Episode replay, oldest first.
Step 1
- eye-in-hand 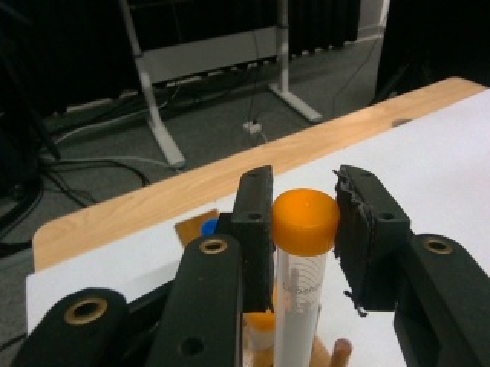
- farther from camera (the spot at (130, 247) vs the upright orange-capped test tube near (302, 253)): spot at (130, 247)
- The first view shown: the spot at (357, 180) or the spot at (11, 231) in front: spot at (357, 180)
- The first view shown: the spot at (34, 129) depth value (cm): 147.6
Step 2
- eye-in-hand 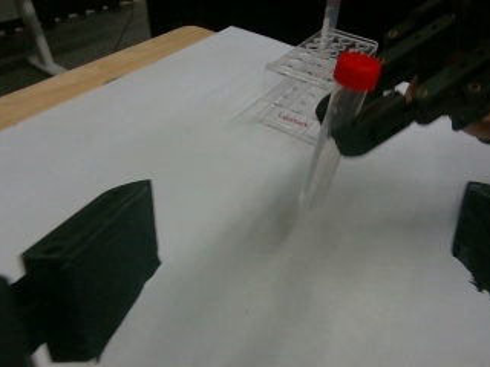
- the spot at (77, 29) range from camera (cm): 204.4
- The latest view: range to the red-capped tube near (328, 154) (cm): 19.1
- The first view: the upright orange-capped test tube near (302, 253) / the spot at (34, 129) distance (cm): 167.4
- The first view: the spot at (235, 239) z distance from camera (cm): 7.4
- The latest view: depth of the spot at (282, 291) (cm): 24.3
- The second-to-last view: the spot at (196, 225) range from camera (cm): 25.3
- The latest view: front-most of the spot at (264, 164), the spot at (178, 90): spot at (264, 164)
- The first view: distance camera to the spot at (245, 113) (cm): 181.3
